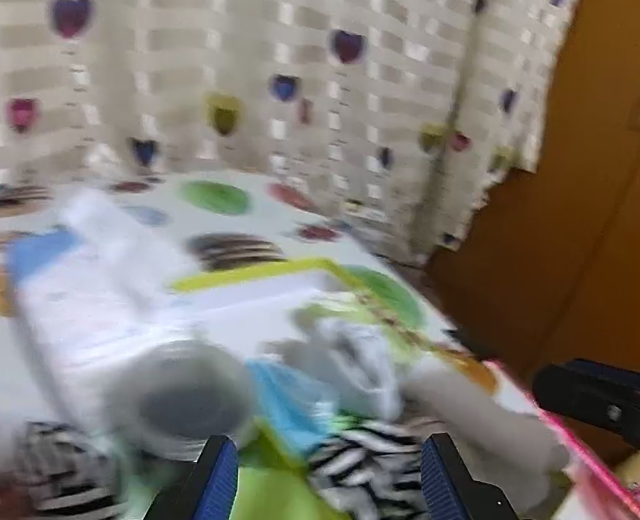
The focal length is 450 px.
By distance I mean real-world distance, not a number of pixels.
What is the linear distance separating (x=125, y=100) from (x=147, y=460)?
1.743ft

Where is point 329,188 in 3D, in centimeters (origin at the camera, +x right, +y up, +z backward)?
(1.9, 14.4, -89.6)

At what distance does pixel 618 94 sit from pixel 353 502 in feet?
3.22

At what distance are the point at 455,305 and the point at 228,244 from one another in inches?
33.33

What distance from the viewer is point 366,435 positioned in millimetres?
213

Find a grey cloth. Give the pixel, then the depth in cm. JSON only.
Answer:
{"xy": [350, 359], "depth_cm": 23.4}

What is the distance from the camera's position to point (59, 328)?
8.14 inches

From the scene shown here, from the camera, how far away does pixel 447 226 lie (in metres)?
1.06

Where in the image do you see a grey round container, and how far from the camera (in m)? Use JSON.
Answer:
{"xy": [182, 395], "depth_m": 0.198}

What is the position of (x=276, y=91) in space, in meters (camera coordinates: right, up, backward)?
(-0.066, 0.258, -0.653)

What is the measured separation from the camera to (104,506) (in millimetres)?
173

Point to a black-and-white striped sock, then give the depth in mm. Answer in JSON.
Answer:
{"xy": [380, 491], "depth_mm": 190}

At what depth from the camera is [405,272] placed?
3.018ft

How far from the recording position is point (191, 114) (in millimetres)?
654

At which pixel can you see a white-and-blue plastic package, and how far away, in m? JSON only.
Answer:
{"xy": [86, 285], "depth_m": 0.230}

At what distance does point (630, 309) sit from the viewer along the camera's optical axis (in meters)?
0.80

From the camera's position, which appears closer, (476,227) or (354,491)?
(354,491)

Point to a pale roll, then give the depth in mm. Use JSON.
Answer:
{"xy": [475, 417], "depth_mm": 231}

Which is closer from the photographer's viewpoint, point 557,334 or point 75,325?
point 75,325

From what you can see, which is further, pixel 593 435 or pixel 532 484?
pixel 593 435

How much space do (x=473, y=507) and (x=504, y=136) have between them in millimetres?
987

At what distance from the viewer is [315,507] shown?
200 mm

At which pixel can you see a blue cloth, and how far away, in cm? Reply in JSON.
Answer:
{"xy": [292, 403], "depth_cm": 23.4}
